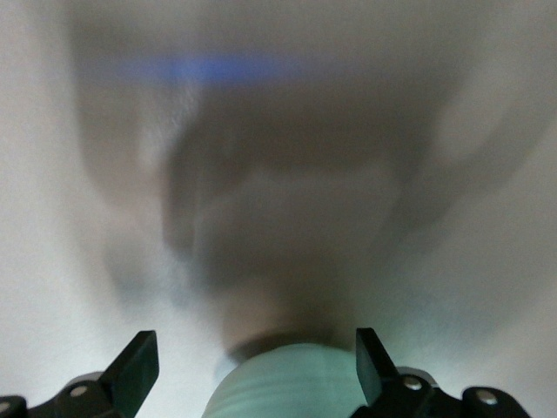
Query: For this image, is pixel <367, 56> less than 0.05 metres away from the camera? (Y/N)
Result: N
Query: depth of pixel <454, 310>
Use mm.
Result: 194 millimetres
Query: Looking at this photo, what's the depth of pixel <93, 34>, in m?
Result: 0.092 metres
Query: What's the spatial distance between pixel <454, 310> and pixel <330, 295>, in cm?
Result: 7.7 centimetres
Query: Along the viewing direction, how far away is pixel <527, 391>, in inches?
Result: 10.8 inches
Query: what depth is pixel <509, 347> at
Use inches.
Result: 8.9 inches
